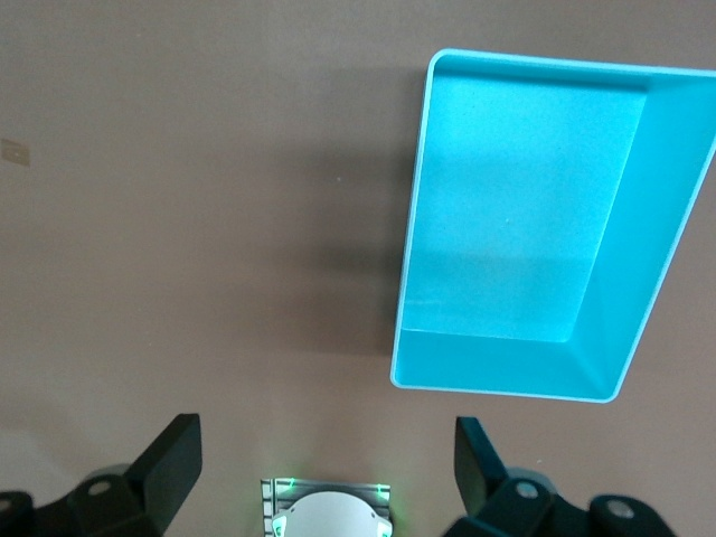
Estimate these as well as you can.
The TCP must translate sideways to align with the bin @ 643,247, by 28.7cm to the right.
Ignoring sideways offset, the bin @ 643,247 is ahead of the fingertips along the approach axis by 25.7cm.
